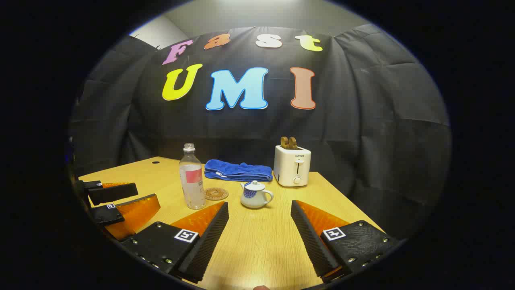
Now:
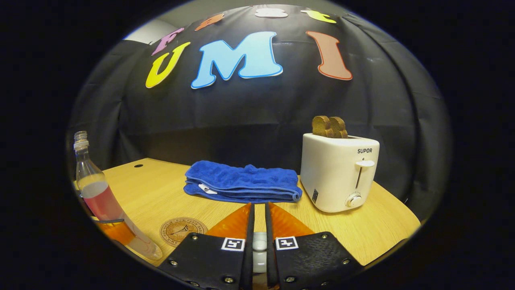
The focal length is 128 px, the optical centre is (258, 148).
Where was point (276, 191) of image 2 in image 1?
[259, 175]
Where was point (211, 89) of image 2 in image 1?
[220, 111]
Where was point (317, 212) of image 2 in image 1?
[279, 186]
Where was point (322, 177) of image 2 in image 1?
[280, 167]
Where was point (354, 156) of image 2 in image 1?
[294, 158]
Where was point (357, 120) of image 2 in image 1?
[314, 137]
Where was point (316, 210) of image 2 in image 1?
[279, 185]
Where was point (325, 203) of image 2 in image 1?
[283, 181]
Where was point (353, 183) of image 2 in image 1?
[295, 171]
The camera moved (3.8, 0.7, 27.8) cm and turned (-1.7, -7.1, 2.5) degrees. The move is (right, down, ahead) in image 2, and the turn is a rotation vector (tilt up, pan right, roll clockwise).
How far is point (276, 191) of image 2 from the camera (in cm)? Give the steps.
Match in image 1: (259, 175)
Lens distortion: too large to triangulate
Depth by eye ≈ 26.8 cm
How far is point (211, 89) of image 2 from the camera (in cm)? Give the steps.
Match in image 1: (220, 111)
Lens distortion: too large to triangulate
Depth by eye ≈ 40.6 cm
